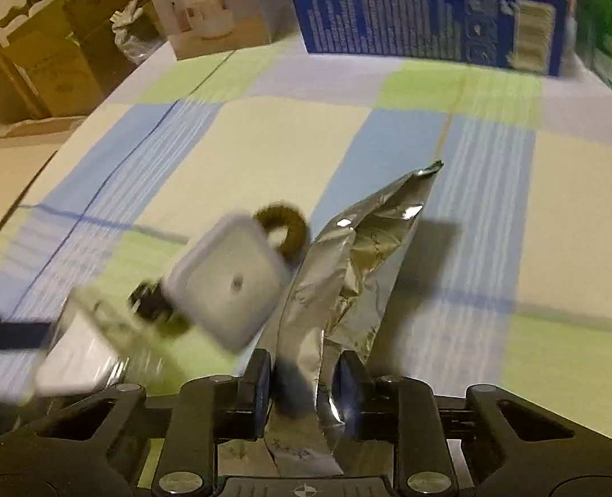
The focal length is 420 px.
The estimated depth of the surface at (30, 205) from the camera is 0.391 m.
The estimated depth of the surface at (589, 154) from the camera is 0.284 m.
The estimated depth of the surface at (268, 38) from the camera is 0.479 m.
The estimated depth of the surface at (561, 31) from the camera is 0.307 m.
